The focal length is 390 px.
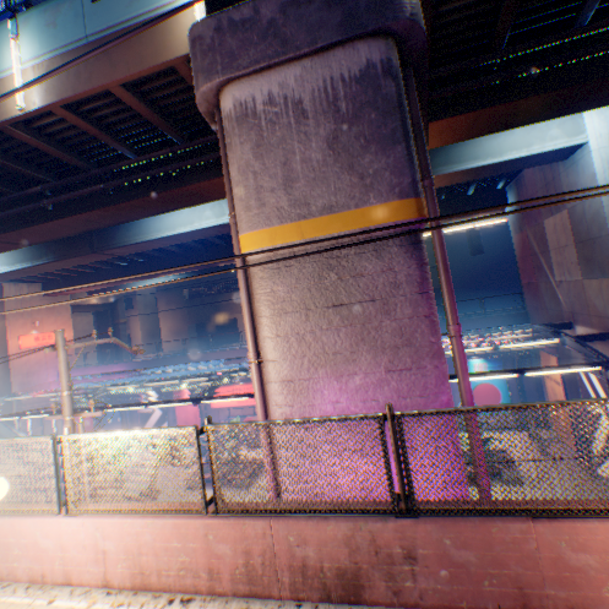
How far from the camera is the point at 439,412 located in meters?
4.68

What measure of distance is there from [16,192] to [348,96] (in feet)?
42.6

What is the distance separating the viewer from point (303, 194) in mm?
6617

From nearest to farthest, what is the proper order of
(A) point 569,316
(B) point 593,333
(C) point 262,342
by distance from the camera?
1. (C) point 262,342
2. (B) point 593,333
3. (A) point 569,316

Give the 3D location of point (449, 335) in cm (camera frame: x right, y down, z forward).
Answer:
(247, 49, 692)

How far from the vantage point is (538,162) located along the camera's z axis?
50.8 feet

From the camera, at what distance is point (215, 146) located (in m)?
11.5

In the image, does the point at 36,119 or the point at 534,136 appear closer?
the point at 36,119

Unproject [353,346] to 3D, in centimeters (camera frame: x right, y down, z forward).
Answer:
(79, 66, 658)

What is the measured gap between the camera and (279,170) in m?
6.70

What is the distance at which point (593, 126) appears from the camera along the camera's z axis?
541 inches

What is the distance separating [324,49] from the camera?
640 centimetres

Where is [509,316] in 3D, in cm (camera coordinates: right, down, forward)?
(1296, 65, 2567)

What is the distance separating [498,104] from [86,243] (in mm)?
18743

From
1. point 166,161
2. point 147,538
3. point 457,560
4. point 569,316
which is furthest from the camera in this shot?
point 569,316

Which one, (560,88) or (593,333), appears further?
(593,333)

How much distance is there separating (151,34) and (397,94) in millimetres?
5806

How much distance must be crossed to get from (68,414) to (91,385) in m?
22.8

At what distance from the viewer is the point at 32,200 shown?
13.3m

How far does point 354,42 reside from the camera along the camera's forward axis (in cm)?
629

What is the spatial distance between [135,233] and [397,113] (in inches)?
620

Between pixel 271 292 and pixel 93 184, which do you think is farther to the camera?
pixel 93 184

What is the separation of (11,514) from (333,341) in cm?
579
